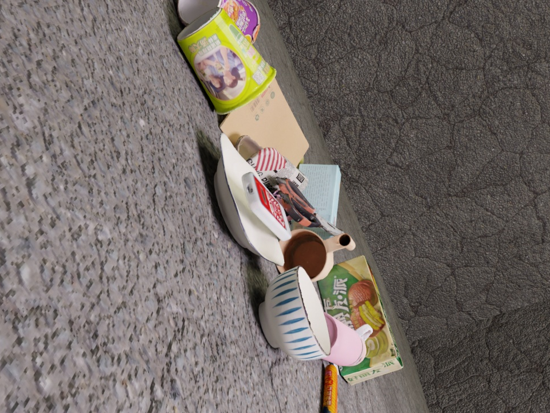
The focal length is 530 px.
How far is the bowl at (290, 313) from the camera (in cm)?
66.0
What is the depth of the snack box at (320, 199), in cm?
97.6
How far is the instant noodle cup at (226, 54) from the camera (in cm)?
77.2
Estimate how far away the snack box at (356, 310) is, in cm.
106.3
